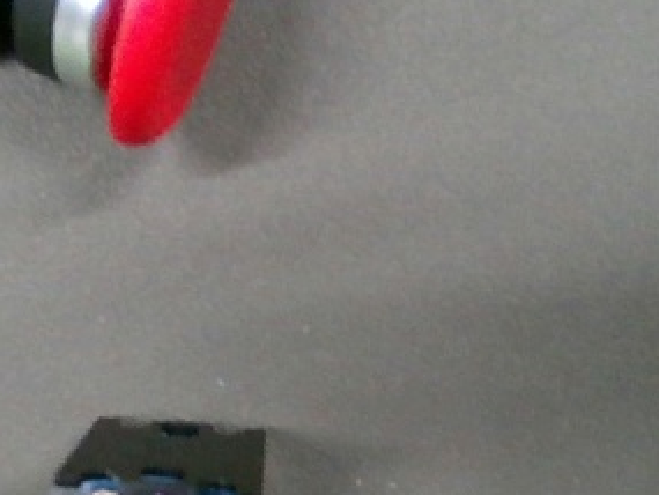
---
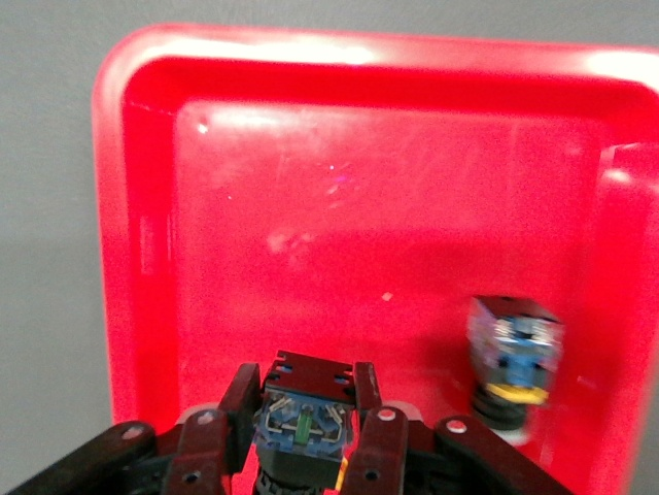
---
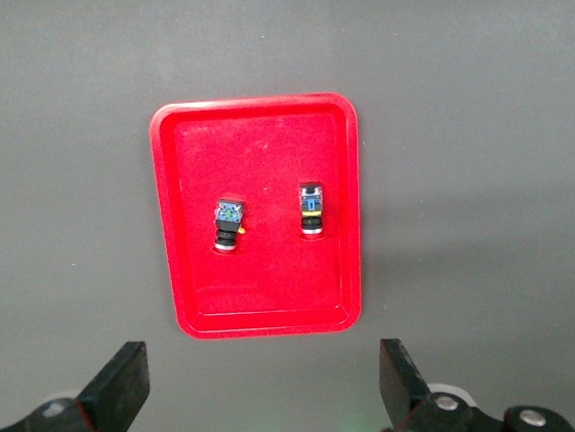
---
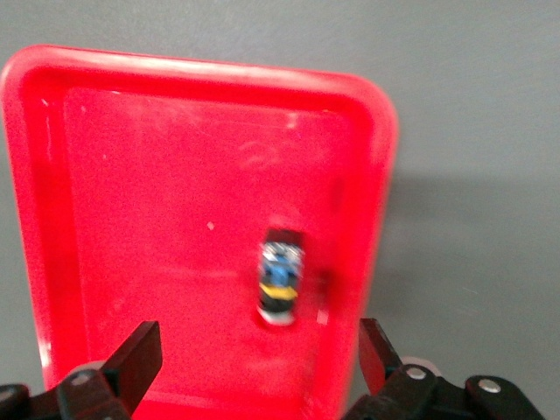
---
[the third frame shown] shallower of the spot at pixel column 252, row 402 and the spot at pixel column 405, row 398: spot at pixel column 405, row 398
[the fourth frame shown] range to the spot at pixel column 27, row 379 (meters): 0.337
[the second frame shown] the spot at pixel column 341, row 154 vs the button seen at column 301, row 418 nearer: button seen at column 301, row 418
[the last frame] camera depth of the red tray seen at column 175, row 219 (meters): 0.274
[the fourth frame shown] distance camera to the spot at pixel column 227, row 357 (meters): 0.312
